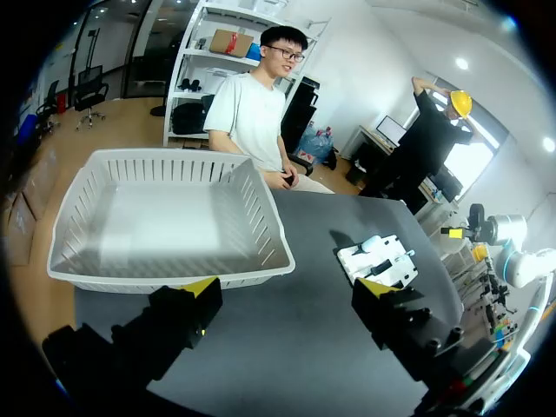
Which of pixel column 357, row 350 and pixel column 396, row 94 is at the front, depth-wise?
pixel column 357, row 350
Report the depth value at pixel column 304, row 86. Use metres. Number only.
1.7
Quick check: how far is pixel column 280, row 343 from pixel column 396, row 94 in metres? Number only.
3.5
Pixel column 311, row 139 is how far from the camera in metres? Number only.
2.1
